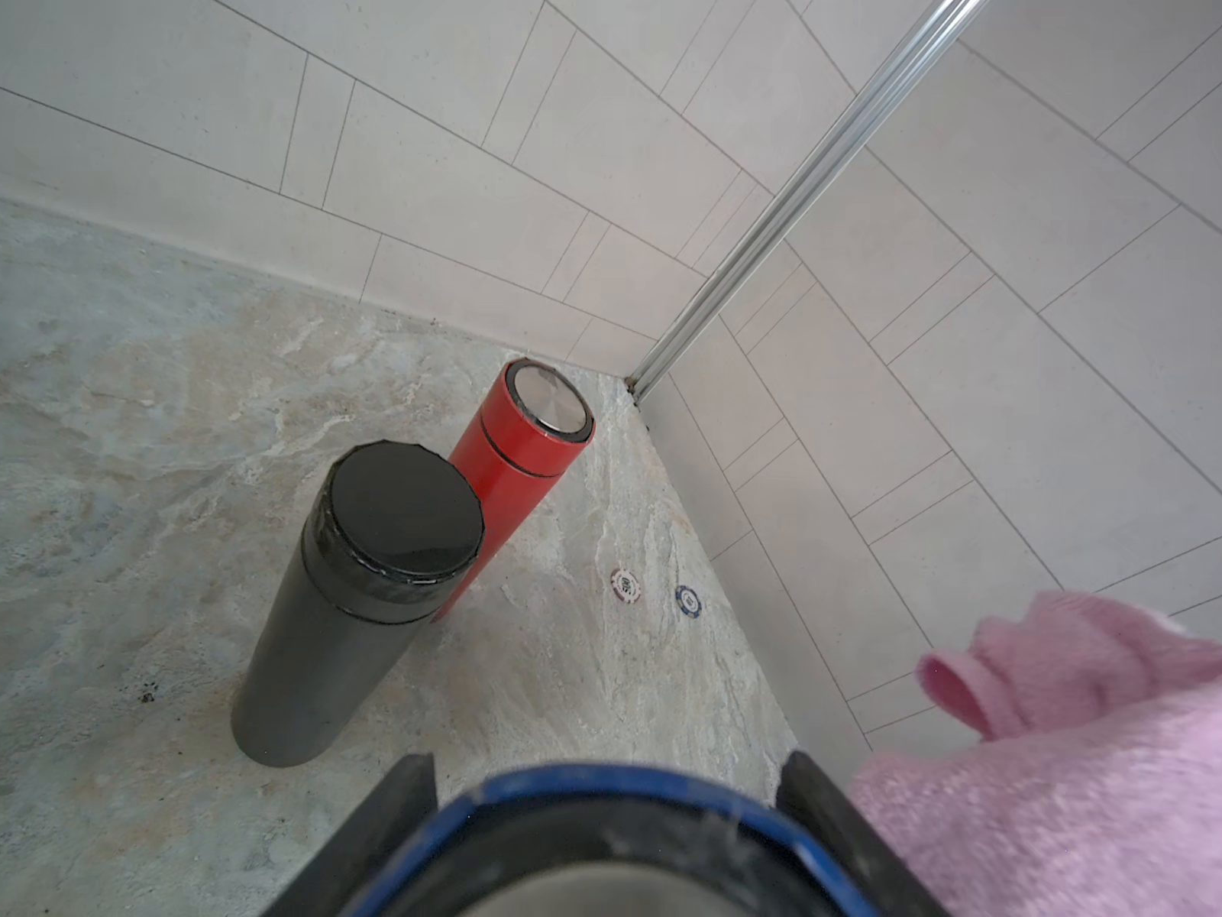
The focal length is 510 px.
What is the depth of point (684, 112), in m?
0.567
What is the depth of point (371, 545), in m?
0.181
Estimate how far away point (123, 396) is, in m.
0.376
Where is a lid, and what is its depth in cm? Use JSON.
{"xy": [404, 501], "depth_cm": 19.9}
